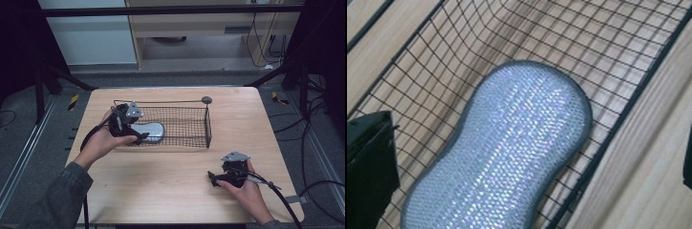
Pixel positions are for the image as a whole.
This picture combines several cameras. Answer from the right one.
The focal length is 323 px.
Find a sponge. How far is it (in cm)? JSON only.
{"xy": [500, 167], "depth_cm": 22.7}
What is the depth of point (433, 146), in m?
0.29
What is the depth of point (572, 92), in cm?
23.9
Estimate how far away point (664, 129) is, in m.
0.23
